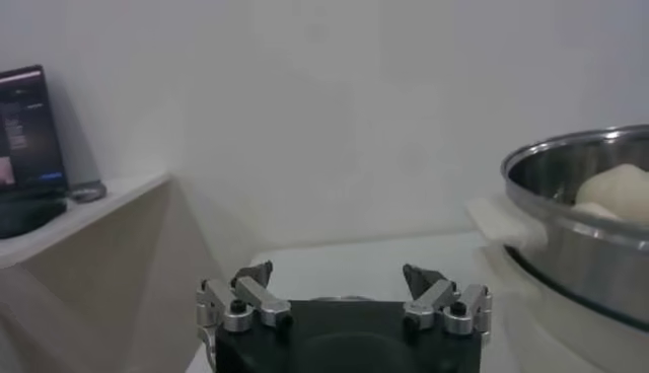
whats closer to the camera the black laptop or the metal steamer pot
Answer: the metal steamer pot
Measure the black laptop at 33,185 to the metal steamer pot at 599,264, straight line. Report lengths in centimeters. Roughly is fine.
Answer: 96 cm
